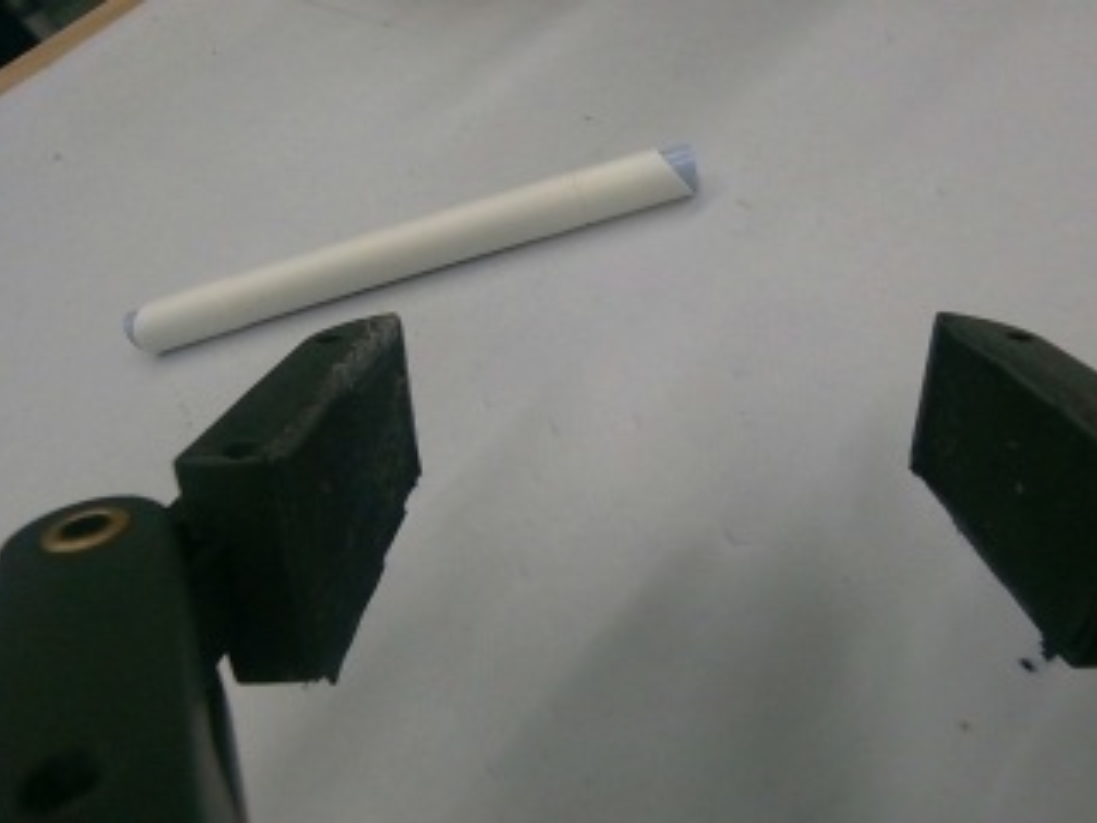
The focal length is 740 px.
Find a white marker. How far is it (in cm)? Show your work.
Pixel: (649, 180)
Endpoints: (130, 332), (695, 165)
Apparent span = √((695 − 130)² + (332 − 165)²) = 589 px
True span ≈ 14.3 cm
Distance = focal length × true span / apparent span = 740 × 14.3 / 589 = 18.0 cm
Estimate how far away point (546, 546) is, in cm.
13.5
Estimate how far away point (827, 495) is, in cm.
12.8
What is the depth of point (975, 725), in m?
0.104
